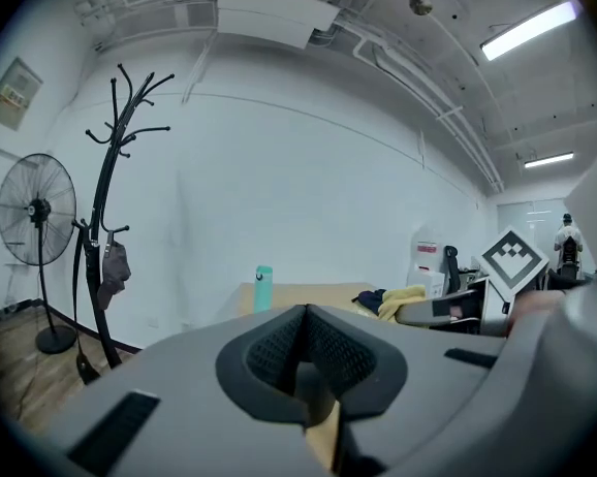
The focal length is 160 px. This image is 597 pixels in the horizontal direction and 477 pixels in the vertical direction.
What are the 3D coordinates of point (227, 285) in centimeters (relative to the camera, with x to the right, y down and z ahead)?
(-49.1, 33.1, 102.9)

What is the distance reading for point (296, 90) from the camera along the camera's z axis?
1111 millimetres

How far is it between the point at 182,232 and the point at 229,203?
1.244 ft

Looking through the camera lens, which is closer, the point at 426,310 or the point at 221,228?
the point at 426,310

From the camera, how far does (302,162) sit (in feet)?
3.820

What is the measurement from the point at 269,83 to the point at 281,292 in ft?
5.748

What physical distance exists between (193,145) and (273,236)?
901 mm

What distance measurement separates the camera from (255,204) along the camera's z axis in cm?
107.2

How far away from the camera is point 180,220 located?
911mm

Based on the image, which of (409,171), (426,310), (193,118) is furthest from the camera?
(409,171)

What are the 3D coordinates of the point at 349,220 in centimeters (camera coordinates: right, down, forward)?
(44.6, -15.6, 131.6)

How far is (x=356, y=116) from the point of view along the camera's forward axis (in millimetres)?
1317

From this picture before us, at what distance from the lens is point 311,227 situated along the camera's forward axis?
47.60 inches

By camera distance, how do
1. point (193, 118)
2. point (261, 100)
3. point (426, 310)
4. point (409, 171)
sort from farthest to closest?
point (409, 171) → point (261, 100) → point (193, 118) → point (426, 310)

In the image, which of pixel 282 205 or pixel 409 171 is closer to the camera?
pixel 282 205

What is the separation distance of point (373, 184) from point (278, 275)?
122.5 cm

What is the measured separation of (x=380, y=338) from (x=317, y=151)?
4.550 feet

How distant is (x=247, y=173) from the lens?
1.041 m

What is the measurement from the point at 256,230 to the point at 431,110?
2778 mm

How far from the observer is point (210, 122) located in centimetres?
92.5

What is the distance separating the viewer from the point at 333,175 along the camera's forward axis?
1.254m

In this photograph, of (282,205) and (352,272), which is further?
(352,272)

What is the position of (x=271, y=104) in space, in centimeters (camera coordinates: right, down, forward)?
(-24.3, -112.6, 105.5)
